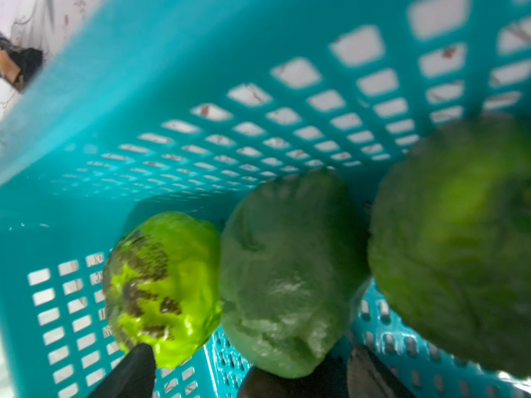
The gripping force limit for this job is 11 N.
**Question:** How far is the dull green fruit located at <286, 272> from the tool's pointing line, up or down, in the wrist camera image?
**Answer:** Roughly 1.1 in up.

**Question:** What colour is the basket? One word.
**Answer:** Teal

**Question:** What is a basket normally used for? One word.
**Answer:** Storage

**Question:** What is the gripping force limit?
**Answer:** 11 N

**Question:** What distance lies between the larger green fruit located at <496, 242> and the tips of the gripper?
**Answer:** 3.1 in away.

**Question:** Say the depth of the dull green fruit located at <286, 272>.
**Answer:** Depth: 3.6 in.

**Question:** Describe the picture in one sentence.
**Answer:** Three green, fruit-like objects sit in a teal plastic basket with holes in its sides, with dark gripper tips at the bottom edge.

